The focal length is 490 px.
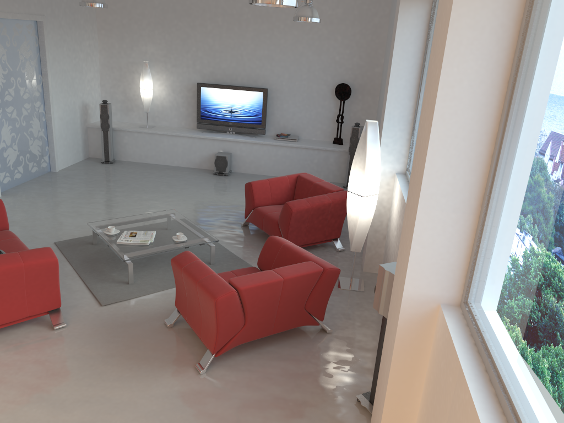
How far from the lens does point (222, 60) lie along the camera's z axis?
9307 millimetres

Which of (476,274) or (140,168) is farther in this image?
(140,168)

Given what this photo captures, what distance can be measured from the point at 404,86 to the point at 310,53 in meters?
4.49

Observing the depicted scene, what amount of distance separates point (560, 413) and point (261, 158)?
7.98 meters

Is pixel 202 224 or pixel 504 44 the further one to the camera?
pixel 202 224

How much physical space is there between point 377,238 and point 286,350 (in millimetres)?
1921

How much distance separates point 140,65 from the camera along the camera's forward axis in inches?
376

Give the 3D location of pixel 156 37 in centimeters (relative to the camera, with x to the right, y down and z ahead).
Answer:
(-241, -332, 933)

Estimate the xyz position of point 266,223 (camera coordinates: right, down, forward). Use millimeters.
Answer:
(-188, 154, 6057)

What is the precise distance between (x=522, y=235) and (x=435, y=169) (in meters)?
0.58

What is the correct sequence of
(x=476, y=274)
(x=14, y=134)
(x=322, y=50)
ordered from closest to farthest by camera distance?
(x=476, y=274) < (x=14, y=134) < (x=322, y=50)

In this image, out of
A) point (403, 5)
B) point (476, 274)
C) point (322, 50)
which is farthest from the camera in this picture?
point (322, 50)

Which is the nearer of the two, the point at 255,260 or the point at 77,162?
the point at 255,260

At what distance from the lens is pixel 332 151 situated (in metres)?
8.98

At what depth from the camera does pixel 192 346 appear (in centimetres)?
409

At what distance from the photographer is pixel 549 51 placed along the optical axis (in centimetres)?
186

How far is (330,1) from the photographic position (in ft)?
28.6

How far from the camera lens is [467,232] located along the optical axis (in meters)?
2.46

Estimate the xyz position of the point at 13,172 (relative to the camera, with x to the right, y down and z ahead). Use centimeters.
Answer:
(-417, -60, 759)

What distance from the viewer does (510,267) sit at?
2007 millimetres

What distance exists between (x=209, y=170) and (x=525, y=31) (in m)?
7.66

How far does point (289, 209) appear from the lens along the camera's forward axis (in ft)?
18.5

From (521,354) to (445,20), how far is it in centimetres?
149
